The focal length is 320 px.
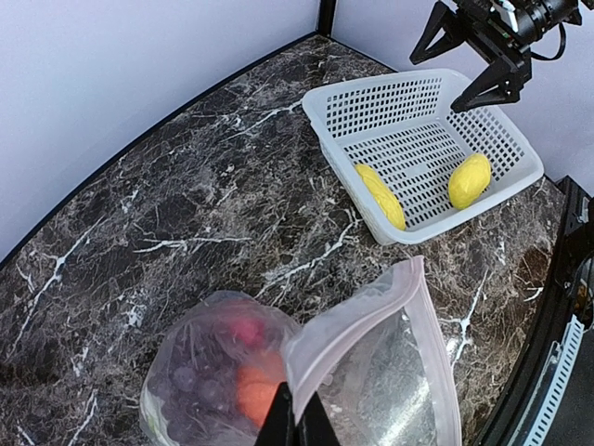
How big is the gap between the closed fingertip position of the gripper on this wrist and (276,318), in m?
0.299

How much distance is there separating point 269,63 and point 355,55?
206mm

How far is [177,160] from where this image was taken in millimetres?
493

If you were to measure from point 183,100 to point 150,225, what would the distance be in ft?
0.913

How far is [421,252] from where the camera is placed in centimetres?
43.7

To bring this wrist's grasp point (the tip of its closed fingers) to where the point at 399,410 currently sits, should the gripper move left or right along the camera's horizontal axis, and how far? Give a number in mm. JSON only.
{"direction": "right", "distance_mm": 136}

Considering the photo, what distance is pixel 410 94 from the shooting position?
1.651 ft

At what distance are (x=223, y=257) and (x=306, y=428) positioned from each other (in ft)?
1.204

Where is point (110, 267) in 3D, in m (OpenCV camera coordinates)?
(-0.253, 0.060, 0.402)

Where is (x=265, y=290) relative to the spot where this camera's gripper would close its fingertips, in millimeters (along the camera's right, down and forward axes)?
(-32, 30, 309)

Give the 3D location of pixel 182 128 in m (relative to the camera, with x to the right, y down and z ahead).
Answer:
(-0.189, -0.170, 0.527)

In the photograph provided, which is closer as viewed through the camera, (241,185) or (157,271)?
(157,271)

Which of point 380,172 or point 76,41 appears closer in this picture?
point 76,41

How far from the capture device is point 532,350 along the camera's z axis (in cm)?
36.3

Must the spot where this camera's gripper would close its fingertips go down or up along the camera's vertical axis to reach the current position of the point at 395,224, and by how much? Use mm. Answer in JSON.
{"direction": "up", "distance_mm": 54}

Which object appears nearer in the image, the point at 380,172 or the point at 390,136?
the point at 380,172

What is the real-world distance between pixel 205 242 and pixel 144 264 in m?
0.093

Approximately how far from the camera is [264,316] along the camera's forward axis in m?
0.384

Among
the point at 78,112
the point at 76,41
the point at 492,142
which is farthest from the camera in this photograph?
the point at 492,142

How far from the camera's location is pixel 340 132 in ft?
1.647

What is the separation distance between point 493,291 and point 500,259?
6.0 centimetres

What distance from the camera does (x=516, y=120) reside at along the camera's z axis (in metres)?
0.566

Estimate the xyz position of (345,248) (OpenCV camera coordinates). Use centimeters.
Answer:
(7.8, 3.3, 43.5)

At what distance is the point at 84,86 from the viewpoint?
0.386m

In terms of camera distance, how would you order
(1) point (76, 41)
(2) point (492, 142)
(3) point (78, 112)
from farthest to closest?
(2) point (492, 142) > (3) point (78, 112) > (1) point (76, 41)

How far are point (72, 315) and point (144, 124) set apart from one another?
355 millimetres

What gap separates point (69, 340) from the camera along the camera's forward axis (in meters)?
0.347
